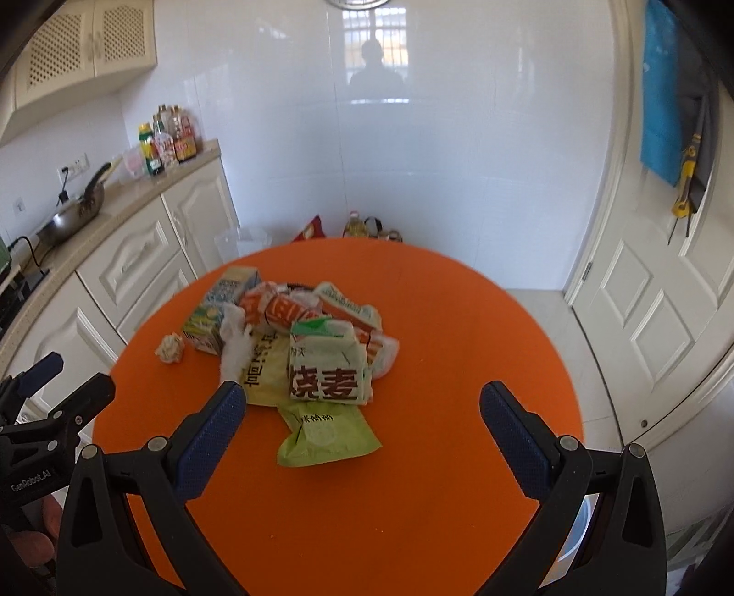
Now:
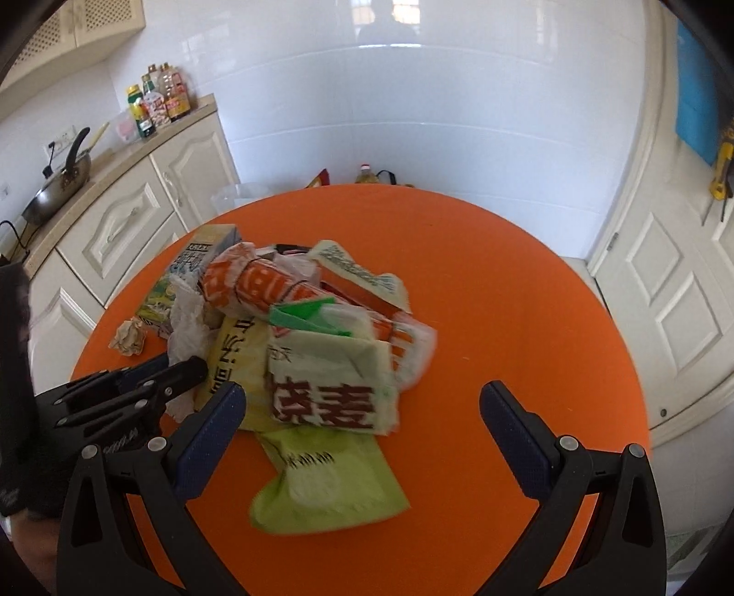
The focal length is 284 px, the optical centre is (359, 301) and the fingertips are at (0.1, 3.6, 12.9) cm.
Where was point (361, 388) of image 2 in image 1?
[349, 371]
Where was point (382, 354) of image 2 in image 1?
[362, 349]
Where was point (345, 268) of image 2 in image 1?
[338, 301]
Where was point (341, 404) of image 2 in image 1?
[336, 382]
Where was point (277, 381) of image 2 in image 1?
[295, 369]
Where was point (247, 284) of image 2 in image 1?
[274, 310]
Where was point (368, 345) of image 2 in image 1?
[353, 342]
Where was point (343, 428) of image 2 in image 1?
[338, 401]
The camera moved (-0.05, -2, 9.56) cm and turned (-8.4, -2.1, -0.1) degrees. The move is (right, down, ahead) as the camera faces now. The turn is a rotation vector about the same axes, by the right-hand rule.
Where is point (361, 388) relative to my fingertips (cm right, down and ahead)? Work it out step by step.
Same point in image 1: (349, 371)
Lens distortion: small
With the camera's turn undone = (349, 371) rotated by (8.4, 2.1, 0.1) degrees = (359, 328)
Parallax in y = 328 - 388 = -60 px
Pixels from centre = 328 - 301 = 27 px
Depth = (focal length * move down - pixels from centre * move ahead) / parallax = (284 * (-2) - 27 * 9.56) / (-60) = (-568 - 258.12) / (-60) = -826.12 / (-60) = 13.8 cm
Right of the camera ~ 0.1 cm
Down from the camera ~ 4.4 cm
Offset = (right, down, depth) - fingertips = (0.1, 4.4, 13.8) - (0.1, 3.6, 12.9) = (0.0, 0.8, 0.9) cm
Between the fingers? maybe
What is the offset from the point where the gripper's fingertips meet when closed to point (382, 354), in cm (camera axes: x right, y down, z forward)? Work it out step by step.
Same point in image 1: (362, 349)
Lens distortion: small
With the camera's turn undone = (362, 349) rotated by (8.4, 2.1, 0.1) degrees = (372, 307)
Parallax in y = 307 - 354 = -47 px
Pixels from centre = 307 - 301 = 6 px
Depth = (focal length * move down - pixels from centre * move ahead) / parallax = (284 * (-2) - 6 * 9.56) / (-47) = (-568 - 57.36) / (-47) = -625.36 / (-47) = 13.3 cm
Right of the camera = (x - centre x) * depth / focal length = (382 - 359) * 13.3 / 284 = 1.1 cm
Down from the camera = (y - centre y) * depth / focal length = (354 - 301) * 13.3 / 284 = 2.5 cm
Offset = (right, down, depth) - fingertips = (1.1, 2.5, 13.3) - (0.1, 3.6, 12.9) = (1.0, -1.1, 0.4) cm
Between the fingers? maybe
